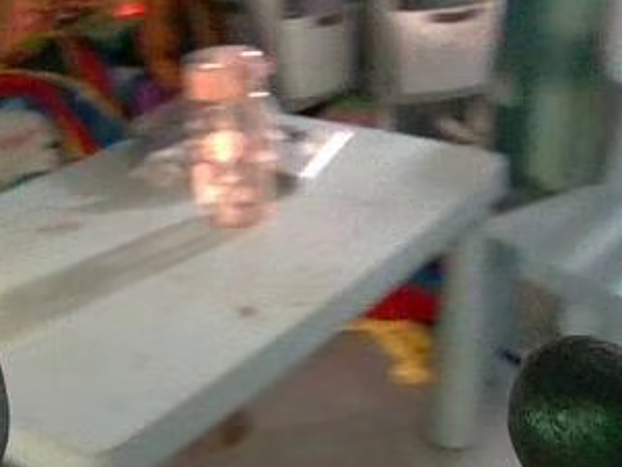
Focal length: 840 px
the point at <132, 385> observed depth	68.9 cm.
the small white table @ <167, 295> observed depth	81.7 cm.
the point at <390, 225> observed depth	92.8 cm.
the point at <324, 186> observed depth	102.8 cm.
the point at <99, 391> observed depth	68.1 cm.
